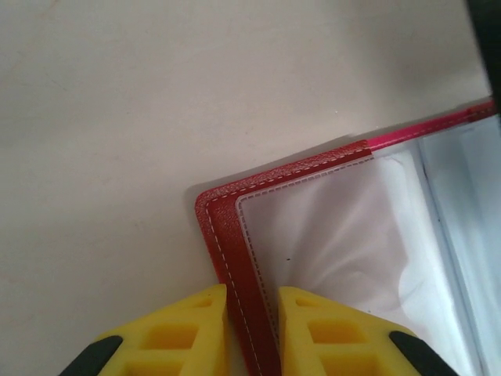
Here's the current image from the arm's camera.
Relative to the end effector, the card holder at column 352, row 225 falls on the right.
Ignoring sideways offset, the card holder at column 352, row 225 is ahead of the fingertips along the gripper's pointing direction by 0.015 metres.
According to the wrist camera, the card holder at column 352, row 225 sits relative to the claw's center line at 0.018 metres up.
